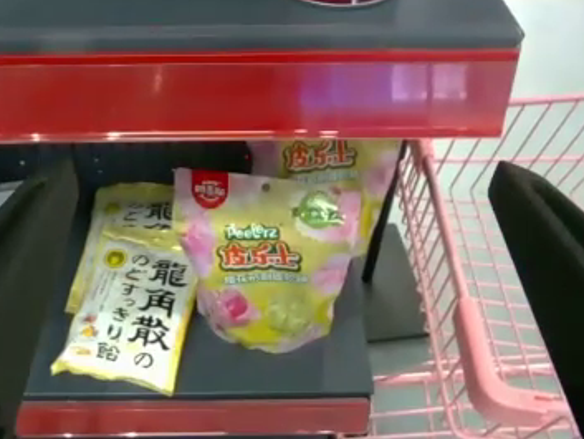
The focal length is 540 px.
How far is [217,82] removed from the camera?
24.1 centimetres

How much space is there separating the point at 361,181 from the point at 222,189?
18.3cm

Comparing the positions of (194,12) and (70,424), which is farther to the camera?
(70,424)

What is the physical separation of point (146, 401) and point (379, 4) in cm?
45.3

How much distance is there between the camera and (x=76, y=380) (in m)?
0.556

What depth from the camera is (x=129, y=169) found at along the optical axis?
69.6 centimetres

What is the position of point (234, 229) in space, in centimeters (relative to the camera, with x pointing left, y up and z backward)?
(5.5, -0.9, -50.3)

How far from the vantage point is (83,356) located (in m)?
0.553

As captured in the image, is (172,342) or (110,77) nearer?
(110,77)

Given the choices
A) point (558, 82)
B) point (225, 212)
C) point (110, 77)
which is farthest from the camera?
point (558, 82)

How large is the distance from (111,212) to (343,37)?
1.644ft

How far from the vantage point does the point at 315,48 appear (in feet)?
0.792

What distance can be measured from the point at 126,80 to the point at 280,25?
0.073 metres

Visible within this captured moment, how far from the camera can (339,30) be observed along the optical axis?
9.60 inches

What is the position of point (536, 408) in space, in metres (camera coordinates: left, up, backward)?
(-0.149, -0.116, -0.358)

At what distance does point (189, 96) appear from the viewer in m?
0.242

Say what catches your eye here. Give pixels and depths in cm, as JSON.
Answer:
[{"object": "yellow-green pouch", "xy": [267, 255], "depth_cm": 51.2}]

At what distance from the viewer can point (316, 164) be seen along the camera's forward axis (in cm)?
60.5
